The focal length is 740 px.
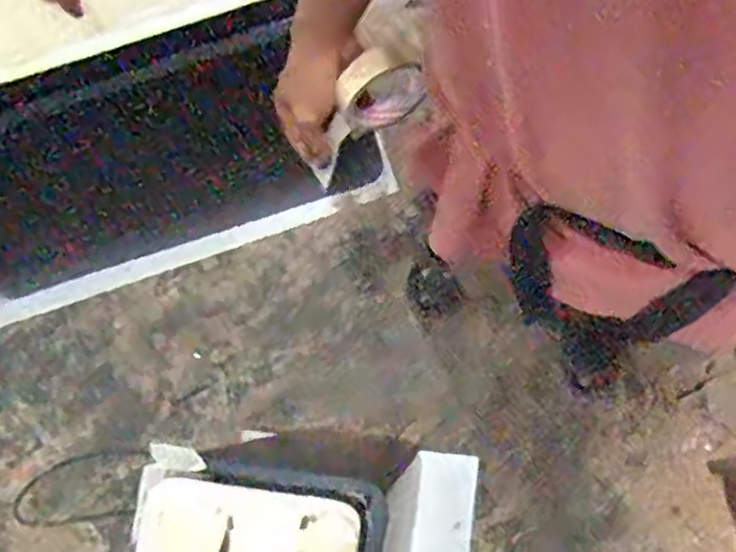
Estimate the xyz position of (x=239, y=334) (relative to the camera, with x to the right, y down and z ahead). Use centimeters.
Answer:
(-24.2, 11.2, 144.3)

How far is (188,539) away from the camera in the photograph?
731 mm

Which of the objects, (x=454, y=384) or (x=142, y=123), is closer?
(x=142, y=123)

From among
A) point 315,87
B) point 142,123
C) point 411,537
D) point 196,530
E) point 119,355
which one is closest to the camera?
point 315,87

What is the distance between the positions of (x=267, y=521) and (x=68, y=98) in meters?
0.521

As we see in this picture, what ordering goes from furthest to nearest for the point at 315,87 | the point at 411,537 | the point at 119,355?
the point at 119,355, the point at 411,537, the point at 315,87

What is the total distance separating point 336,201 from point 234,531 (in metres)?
0.839

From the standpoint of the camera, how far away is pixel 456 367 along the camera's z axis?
1.395m

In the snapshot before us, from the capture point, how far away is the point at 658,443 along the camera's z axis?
132.8 centimetres

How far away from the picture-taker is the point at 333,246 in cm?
146.5

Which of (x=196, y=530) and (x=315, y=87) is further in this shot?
(x=196, y=530)

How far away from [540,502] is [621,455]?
174 mm

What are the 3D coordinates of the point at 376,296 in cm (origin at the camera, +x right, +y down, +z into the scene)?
(1.8, 4.0, 144.9)

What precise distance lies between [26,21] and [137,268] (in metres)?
0.702

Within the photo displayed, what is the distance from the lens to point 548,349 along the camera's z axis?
1370 millimetres

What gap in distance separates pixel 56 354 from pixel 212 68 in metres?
0.790

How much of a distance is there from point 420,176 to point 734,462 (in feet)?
2.619

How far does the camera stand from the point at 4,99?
0.862m

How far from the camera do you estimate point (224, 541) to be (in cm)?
73.0

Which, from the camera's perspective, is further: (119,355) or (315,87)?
(119,355)

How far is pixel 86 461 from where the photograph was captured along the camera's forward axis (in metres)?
1.427

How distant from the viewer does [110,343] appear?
1447mm

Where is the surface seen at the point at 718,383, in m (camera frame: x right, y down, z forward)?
(0.648, 0.199, 1.315)
